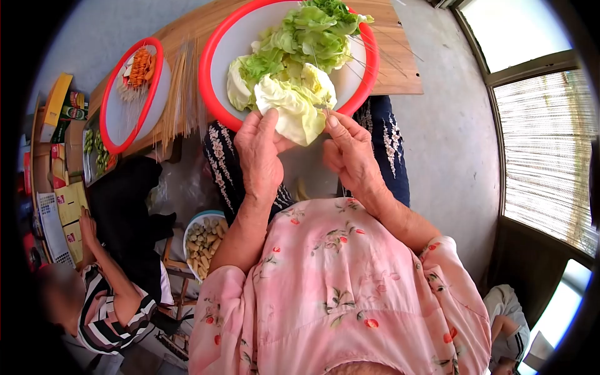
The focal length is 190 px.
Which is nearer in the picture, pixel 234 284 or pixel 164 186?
pixel 234 284

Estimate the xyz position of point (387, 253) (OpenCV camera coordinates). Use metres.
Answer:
(0.099, 0.091, 0.227)

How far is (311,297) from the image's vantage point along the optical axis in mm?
194

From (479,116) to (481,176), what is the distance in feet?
1.106

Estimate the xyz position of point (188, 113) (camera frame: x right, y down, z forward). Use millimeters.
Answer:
(-344, -196, 430)

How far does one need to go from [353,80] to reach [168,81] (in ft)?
1.784

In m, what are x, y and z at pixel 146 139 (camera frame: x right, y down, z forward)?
(-0.540, -0.144, 0.442)

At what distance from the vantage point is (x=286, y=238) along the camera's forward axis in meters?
0.291

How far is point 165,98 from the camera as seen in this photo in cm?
41.5

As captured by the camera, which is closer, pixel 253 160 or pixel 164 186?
pixel 253 160

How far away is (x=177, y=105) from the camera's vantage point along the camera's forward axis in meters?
0.424

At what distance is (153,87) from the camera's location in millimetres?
303

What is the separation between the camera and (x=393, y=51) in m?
0.401

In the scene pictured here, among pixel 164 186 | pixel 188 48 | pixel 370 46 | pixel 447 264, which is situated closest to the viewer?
pixel 447 264

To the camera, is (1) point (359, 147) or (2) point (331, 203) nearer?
(1) point (359, 147)

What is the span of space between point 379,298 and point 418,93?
0.491 meters

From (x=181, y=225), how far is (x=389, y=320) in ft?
3.201

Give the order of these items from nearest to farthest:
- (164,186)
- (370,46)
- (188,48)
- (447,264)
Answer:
1. (447,264)
2. (370,46)
3. (188,48)
4. (164,186)

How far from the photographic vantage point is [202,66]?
0.303m

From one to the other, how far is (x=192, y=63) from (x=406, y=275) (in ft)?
2.278

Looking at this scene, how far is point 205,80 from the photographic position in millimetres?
310

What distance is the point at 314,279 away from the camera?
21.8 centimetres

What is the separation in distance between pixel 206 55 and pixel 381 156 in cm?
46.6
